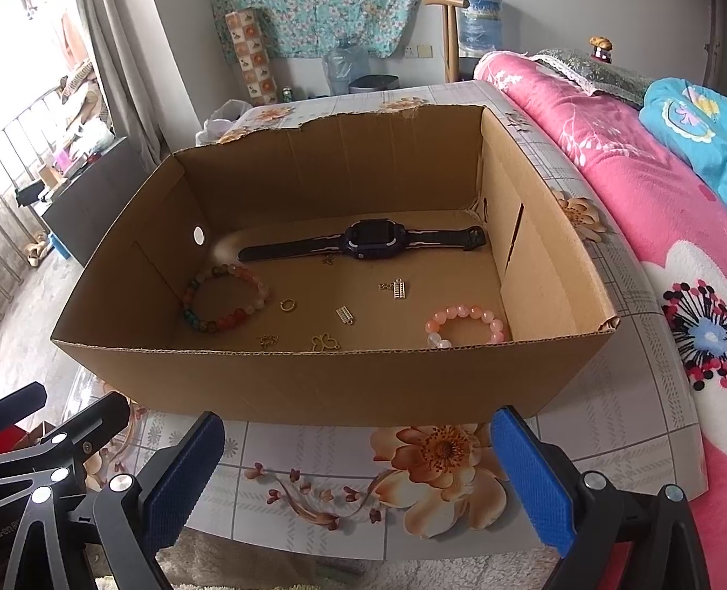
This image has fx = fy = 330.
| proximity winner pixel (343, 427) vs pixel (569, 317) | Pixel (569, 317) |
| proximity winner pixel (295, 511) vs pixel (115, 295) | Pixel (295, 511) |
| proximity winner pixel (512, 237) vs pixel (327, 414) | Pixel (327, 414) |
| measured distance pixel (343, 427) to pixel (410, 345) | 0.08 m |
| dist pixel (569, 317) to pixel (295, 511) | 0.19 m |
| camera depth of pixel (410, 345) | 0.23 m |
